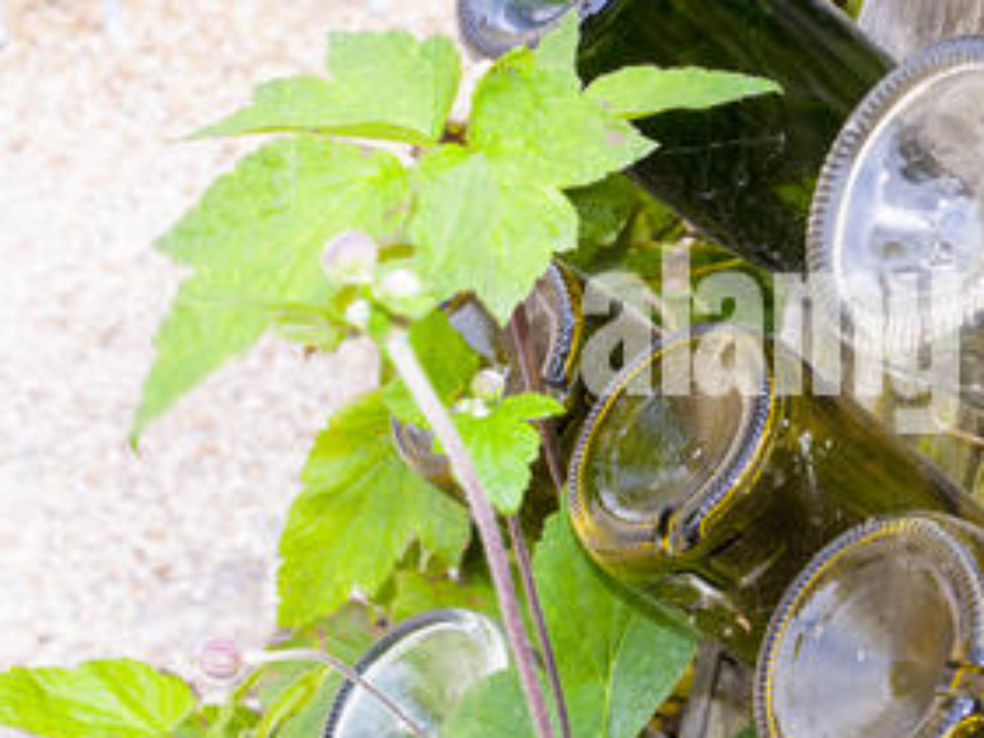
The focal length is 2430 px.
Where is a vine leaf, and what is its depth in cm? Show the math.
Position in the image: (260, 253)
Opposite edges: (131, 435), (355, 148)
Apparent span = sqrt((355 - 131)^2 + (435 - 148)^2) = 364 px
Physical span ≈ 10.1 cm
Distance = focal length * physical span / apparent span = 2430 * 10.1 / 364 = 67.4 cm
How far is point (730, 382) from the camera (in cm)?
80.5
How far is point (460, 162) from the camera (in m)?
0.69
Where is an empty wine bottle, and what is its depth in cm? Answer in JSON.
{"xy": [940, 683], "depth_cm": 67.2}
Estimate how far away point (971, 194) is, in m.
0.71
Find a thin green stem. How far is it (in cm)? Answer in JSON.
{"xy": [502, 578], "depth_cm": 63.5}
